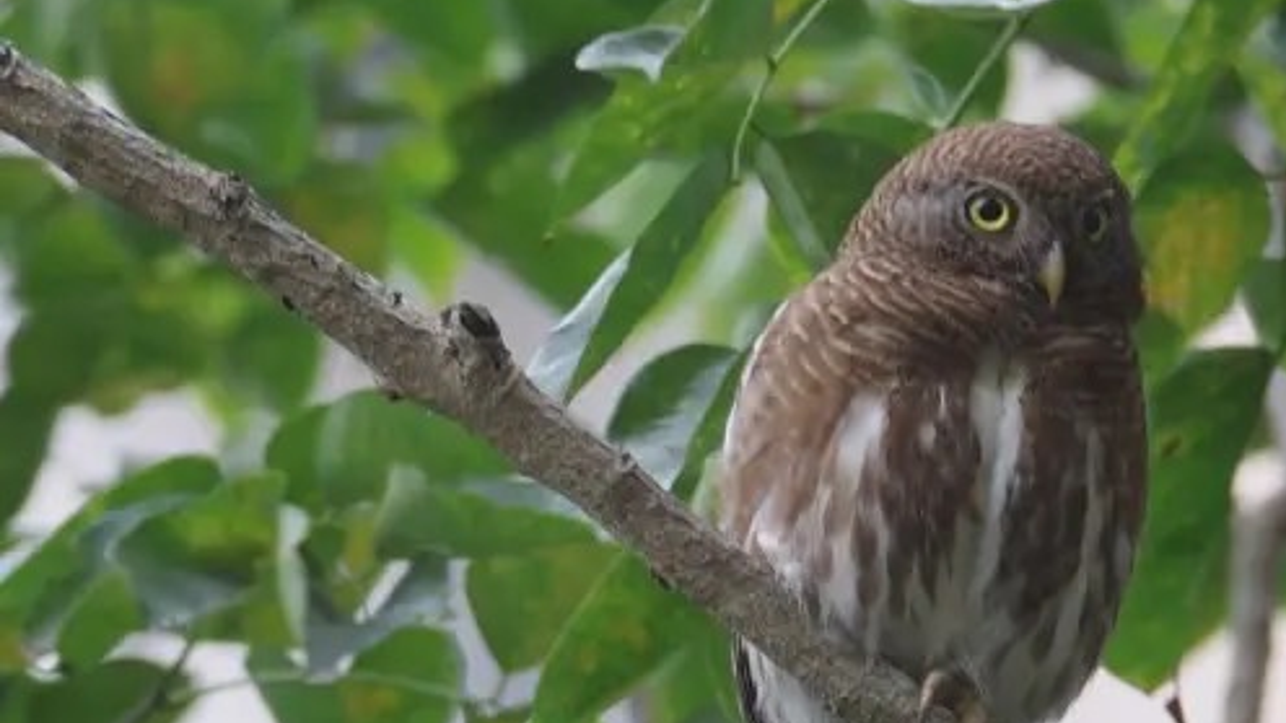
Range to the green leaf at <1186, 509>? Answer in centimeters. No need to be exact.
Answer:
110
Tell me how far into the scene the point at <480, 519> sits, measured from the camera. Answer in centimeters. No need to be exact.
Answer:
106
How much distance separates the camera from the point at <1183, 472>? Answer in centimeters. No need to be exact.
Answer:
110
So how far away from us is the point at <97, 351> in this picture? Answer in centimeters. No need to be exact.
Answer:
126
